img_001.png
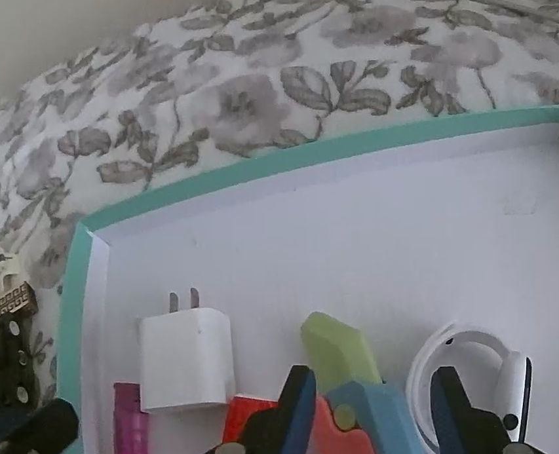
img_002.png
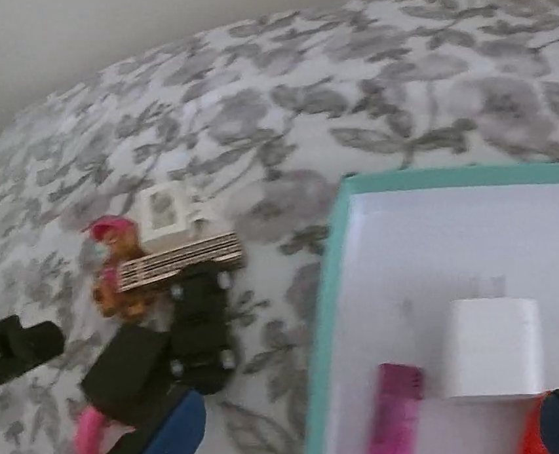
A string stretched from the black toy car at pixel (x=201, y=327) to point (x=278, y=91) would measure 0.22 m.
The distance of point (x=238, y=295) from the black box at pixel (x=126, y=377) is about 0.08 m.
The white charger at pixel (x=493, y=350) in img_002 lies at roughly 0.14 m from the camera.
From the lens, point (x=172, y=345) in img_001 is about 0.17 m away.
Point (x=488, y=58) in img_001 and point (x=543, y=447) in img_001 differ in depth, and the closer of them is point (x=543, y=447) in img_001.
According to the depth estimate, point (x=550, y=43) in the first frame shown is 0.24 m from the camera.
